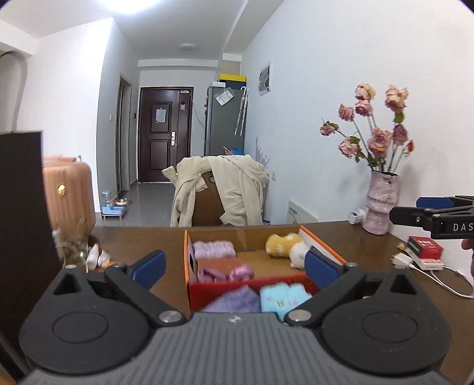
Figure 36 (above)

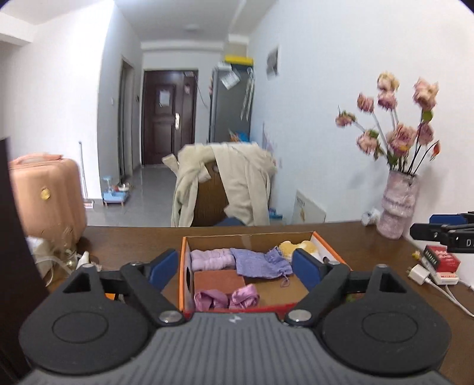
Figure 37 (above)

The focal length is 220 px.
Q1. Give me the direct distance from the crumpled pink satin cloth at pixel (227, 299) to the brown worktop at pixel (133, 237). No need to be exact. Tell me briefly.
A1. ~365 mm

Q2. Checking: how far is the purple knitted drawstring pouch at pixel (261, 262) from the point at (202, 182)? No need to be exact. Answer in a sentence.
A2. It comes to 749 mm.

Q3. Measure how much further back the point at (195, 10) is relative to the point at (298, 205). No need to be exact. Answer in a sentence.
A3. That's about 662 mm.

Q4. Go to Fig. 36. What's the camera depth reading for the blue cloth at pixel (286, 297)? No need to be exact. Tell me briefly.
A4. Maybe 326 mm.

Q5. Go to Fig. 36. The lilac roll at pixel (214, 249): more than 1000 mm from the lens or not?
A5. no

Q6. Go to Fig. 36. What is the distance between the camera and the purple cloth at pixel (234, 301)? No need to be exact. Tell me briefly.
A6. 338 mm, roughly.

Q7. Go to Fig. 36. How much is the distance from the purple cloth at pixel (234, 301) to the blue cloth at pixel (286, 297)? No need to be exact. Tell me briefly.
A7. roughly 85 mm

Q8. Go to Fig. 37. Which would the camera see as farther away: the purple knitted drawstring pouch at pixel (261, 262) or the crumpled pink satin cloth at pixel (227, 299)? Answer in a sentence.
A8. The purple knitted drawstring pouch is more distant.

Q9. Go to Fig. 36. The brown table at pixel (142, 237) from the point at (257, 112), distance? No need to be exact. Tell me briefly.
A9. About 2236 mm.

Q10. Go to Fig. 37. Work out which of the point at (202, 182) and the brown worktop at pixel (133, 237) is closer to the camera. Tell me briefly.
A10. The brown worktop at pixel (133, 237), it seems.

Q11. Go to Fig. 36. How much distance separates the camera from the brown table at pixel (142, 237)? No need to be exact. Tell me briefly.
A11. Estimated at 633 mm.

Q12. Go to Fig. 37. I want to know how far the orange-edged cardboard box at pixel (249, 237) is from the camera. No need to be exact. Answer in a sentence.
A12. The camera is 515 mm from the orange-edged cardboard box at pixel (249, 237).

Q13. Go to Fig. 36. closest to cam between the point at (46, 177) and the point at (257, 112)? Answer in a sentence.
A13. I'd say the point at (46, 177).

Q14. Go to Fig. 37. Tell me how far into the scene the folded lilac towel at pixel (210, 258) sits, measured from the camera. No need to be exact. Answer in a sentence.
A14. The depth is 464 mm.

